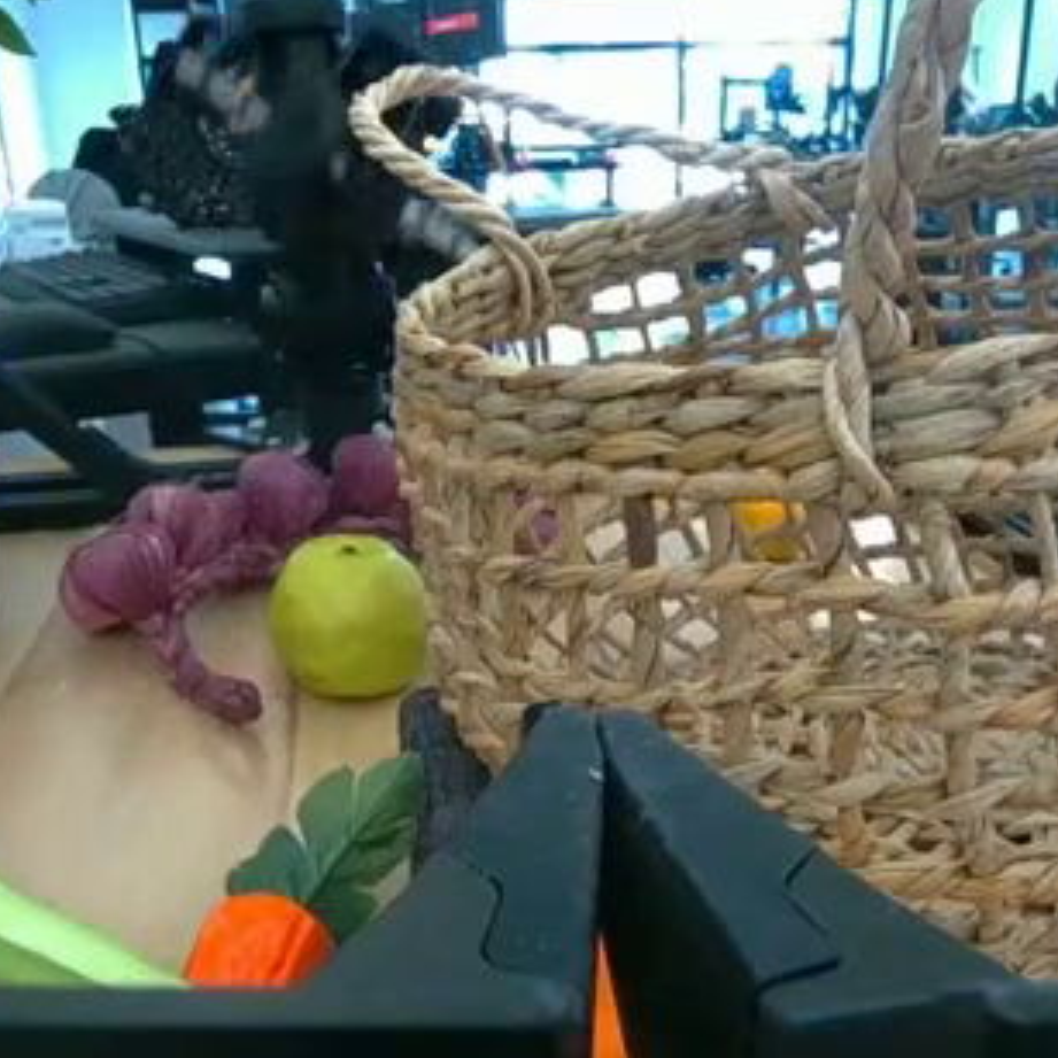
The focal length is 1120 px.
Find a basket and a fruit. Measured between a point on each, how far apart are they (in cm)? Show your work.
Basket: at (994, 494), depth ≈ 20.8 cm
Fruit: at (349, 584), depth ≈ 49.6 cm
Gap in the image plane ≈ 15.9 cm
Depth gap = 49.6 - 20.8 = 28.8 cm
Distance = √(gap in the image plane² + depth gap²) = √(15.9² + 28.8²) = 32.9 cm
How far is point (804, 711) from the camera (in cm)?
23.2
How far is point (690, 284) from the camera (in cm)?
46.4
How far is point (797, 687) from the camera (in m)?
0.231
